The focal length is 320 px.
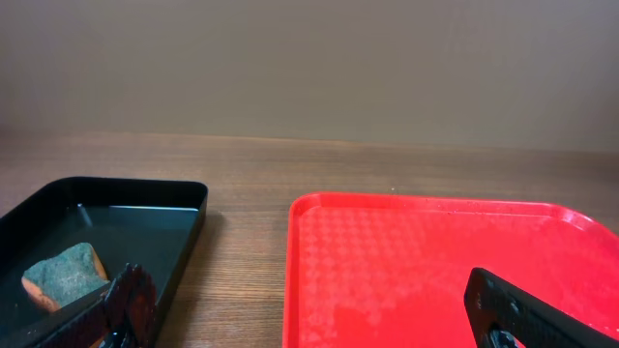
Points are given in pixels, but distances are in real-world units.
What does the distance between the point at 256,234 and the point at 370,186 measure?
0.201 metres

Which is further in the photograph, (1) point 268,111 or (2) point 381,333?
(1) point 268,111

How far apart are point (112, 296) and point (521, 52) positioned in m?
0.684

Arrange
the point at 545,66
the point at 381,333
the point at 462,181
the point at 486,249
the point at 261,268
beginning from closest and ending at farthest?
the point at 381,333
the point at 261,268
the point at 486,249
the point at 462,181
the point at 545,66

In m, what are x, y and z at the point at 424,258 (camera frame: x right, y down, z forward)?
(0.127, 0.093, 0.350)

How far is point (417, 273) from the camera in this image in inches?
13.00

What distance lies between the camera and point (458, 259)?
0.352 metres

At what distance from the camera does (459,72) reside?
1.863 ft

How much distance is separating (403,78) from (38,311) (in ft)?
1.908

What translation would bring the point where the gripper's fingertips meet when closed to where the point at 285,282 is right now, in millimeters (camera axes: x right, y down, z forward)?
(-21, 65, 193)

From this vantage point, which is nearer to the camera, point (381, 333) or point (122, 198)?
point (381, 333)

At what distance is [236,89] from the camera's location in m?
0.570

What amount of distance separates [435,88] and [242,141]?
1.228 feet

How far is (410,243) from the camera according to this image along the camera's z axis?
37.1cm

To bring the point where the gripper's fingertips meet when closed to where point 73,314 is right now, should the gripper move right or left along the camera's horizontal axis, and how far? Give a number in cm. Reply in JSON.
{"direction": "left", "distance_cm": 5.0}

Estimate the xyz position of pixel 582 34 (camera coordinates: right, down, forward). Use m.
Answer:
(0.472, -0.244, 0.538)

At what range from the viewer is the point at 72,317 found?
0.065 metres

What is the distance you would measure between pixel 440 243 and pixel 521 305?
32.6cm

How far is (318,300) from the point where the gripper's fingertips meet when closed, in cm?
21.4

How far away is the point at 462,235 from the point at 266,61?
413 mm

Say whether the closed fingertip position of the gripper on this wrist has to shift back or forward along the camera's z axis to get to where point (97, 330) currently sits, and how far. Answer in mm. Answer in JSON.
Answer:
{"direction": "back", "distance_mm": 23}

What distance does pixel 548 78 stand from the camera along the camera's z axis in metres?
0.577

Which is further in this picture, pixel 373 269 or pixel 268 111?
pixel 268 111

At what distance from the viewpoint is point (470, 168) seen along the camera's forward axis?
558 mm

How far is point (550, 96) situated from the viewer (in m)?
0.595

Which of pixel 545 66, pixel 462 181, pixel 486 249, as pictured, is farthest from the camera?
pixel 545 66

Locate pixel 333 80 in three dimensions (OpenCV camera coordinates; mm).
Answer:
(42, -171, 568)
